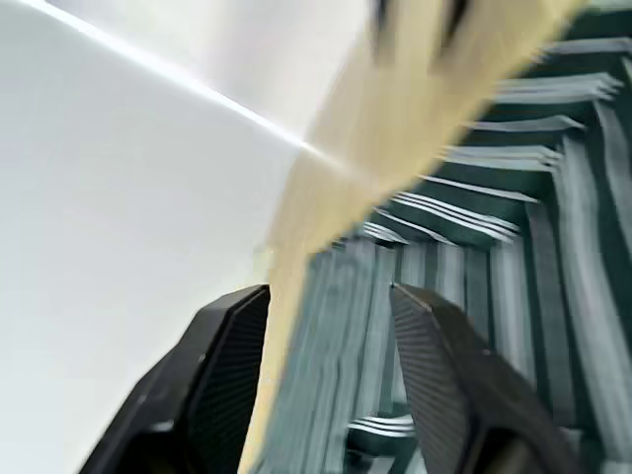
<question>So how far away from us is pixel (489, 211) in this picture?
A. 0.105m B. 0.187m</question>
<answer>B</answer>
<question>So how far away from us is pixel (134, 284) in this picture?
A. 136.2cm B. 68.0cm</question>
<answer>B</answer>
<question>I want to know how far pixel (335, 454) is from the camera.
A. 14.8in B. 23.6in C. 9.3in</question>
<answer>C</answer>
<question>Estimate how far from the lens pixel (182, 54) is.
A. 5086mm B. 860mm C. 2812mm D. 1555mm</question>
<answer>B</answer>
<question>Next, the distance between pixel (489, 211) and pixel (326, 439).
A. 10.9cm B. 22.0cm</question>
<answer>B</answer>
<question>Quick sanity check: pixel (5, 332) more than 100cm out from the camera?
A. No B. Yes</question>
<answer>A</answer>
